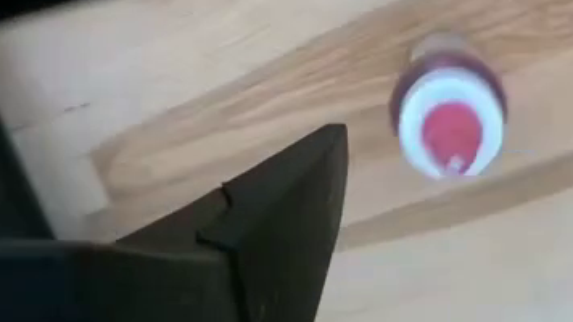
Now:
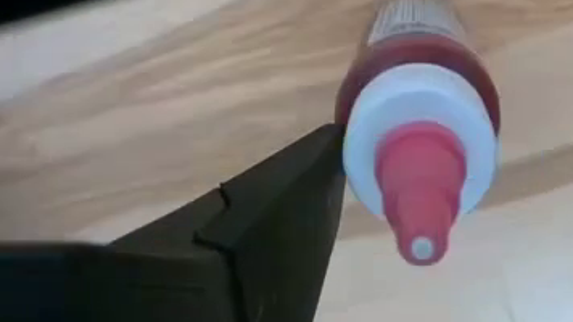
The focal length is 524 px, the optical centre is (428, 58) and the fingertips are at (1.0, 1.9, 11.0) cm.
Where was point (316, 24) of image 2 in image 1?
[368, 59]
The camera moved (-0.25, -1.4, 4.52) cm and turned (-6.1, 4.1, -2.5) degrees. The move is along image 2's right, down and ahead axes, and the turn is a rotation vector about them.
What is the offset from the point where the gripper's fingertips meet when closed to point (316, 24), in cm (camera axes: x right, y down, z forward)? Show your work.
Same point in image 1: (368, 59)
Lens distortion: small
Corrected for the turn = (368, 59) rotated by (6.1, -4.1, 2.5) degrees = (330, -1)
Parallax in y = -1 - 24 = -25 px
Pixels from centre = -1 - 58 = -59 px
Depth = (focal length * move down - pixels from centre * move ahead) / parallax = (524 * (-1.4) - (-59) * 4.52) / (-25) = (-733.6 - (-266.68)) / (-25) = -466.92 / (-25) = 18.7 cm
Right of the camera = (x - centre x) * depth / focal length = (316 - 428) * 18.7 / 524 = -4.0 cm
Down from the camera = (y - centre y) * depth / focal length = (24 - 58) * 18.7 / 524 = -1.2 cm
From the fingertips = (right, down, depth) - fingertips = (-4.0, -1.2, 18.7) - (1.0, 1.9, 11.0) = (-5.0, -3.1, 7.7) cm
Between the fingers? no
